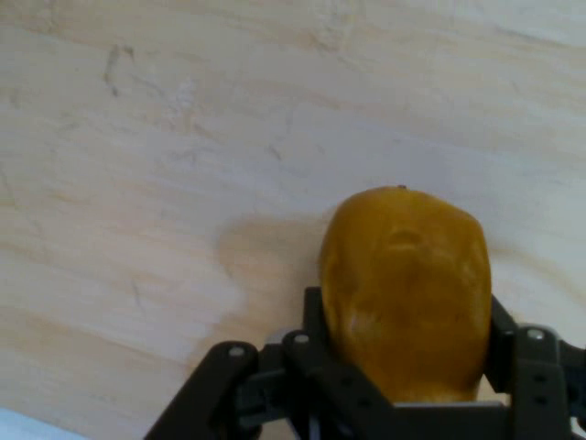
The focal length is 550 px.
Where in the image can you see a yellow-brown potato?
(405, 293)

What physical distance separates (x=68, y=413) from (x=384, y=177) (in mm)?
168

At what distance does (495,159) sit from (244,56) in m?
0.108

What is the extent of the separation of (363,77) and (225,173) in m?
0.068

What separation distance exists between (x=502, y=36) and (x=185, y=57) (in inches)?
4.94

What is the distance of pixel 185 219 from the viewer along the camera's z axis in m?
0.230

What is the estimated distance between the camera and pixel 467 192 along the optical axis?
8.50 inches

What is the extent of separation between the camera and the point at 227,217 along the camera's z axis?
0.228 meters

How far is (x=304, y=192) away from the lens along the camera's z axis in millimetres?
224

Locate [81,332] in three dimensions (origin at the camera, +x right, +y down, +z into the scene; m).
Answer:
(-0.090, 0.048, 0.238)

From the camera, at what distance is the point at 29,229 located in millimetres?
240

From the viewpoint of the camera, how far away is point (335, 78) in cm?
22.2

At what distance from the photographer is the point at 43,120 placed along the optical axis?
0.238m

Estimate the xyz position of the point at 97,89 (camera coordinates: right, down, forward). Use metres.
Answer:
(-0.082, -0.055, 0.235)

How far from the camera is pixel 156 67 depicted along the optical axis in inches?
9.12
